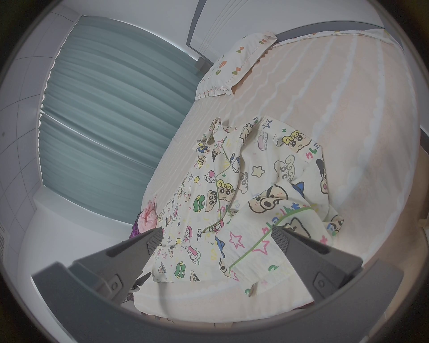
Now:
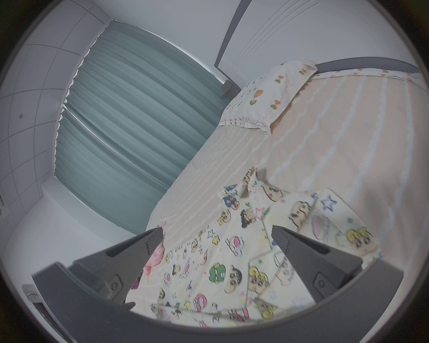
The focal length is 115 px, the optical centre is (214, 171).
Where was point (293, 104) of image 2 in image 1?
[253, 70]
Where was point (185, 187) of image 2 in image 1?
[170, 160]
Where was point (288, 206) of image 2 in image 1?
[239, 131]
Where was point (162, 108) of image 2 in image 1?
[138, 92]
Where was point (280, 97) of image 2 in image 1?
[241, 64]
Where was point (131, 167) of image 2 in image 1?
[115, 156]
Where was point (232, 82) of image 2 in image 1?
[204, 58]
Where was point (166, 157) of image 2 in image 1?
[148, 140]
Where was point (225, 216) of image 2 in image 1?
[202, 161]
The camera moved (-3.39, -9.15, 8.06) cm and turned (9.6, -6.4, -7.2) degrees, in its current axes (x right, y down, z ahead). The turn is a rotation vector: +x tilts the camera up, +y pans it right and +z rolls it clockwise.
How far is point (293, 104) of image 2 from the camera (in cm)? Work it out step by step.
In image 1: (253, 70)
Lens distortion: too large to triangulate
Depth ~ 33.5 cm
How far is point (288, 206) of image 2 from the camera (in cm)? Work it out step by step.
In image 1: (239, 131)
Lens distortion: too large to triangulate
Depth ~ 17.0 cm
